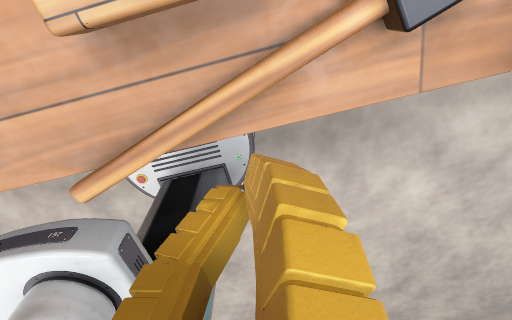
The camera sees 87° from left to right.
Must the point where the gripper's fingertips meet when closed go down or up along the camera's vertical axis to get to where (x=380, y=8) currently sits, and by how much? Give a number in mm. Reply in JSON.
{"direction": "up", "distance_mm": 170}

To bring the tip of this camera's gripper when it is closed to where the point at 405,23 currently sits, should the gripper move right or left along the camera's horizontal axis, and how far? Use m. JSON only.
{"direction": "right", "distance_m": 0.146}

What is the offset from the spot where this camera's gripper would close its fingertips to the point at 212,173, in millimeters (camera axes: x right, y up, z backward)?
(-169, -35, -914)

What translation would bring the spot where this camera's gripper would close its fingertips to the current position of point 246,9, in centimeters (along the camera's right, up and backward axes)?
(-1.0, 18.3, -15.8)

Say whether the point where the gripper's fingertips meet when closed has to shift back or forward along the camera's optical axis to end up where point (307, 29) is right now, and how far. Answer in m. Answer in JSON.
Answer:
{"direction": "forward", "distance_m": 0.157}

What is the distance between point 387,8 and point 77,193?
44.4 cm

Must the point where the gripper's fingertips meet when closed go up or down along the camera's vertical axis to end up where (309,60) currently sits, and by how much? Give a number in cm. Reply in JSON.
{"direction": "up", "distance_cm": 12.7}

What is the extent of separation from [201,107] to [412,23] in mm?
235

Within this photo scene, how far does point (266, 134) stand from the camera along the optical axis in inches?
50.97

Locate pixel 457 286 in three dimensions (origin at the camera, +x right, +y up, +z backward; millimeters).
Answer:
(1395, -876, -1871)

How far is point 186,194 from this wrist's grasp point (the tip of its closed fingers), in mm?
870

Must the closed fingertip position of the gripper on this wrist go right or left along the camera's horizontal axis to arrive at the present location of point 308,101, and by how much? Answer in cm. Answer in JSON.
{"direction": "right", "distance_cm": 6.8}

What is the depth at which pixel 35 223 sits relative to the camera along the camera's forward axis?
1.538 metres

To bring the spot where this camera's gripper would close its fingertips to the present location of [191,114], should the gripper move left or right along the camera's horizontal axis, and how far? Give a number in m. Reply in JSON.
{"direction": "left", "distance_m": 0.077}

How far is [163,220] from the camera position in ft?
2.839

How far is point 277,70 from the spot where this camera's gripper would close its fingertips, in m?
0.200

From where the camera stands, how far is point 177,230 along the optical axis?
11.7 centimetres

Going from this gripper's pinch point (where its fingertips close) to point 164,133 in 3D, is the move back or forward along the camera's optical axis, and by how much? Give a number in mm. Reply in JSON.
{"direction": "forward", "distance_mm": 196}

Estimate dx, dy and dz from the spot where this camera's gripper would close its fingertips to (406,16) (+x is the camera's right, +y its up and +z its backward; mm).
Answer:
(145, 155, -120)
